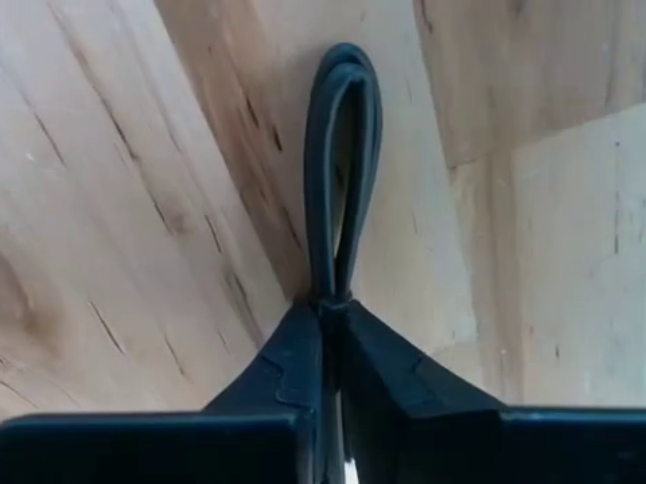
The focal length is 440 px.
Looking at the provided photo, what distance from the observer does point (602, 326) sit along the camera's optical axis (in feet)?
0.385

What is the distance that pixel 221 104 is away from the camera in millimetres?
76

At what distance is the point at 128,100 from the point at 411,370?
6.6 centimetres

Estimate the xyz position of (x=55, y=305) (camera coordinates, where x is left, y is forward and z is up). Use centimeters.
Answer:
(6.0, 9.3, -1.4)

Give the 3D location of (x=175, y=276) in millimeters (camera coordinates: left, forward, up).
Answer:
(32, 93, -7)

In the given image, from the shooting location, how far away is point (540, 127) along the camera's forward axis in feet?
0.283

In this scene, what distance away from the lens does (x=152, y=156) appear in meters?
0.079

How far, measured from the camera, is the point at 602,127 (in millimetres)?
88

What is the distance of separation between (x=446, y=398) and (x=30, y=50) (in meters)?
0.084

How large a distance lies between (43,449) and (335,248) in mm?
68

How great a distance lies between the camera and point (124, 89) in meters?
0.072

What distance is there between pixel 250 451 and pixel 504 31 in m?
0.077

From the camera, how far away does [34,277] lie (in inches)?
3.48

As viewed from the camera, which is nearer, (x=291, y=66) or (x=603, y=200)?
(x=291, y=66)

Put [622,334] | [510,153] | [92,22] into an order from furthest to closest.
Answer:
[622,334] → [510,153] → [92,22]

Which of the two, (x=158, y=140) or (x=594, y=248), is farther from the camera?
(x=594, y=248)

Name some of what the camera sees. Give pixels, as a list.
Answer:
- black coiled USB cable (339, 160)

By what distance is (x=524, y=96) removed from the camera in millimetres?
83
